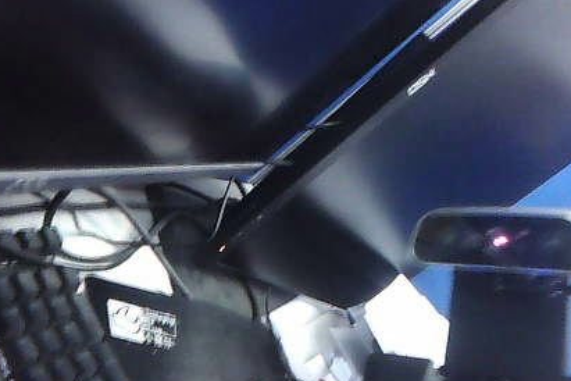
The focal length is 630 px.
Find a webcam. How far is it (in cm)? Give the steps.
Pixel: (517, 239)
Opposite edges: (515, 272), (517, 208)
Span in the image = sqrt((517 - 515)^2 + (272 - 208)^2) = 64 px
Actual span ≈ 2.5 cm
Depth = focal length * actual span / span in the image = 630 * 2.5 / 64 = 24.6 cm
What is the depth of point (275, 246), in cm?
63.4
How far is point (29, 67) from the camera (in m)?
0.240
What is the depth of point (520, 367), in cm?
23.8
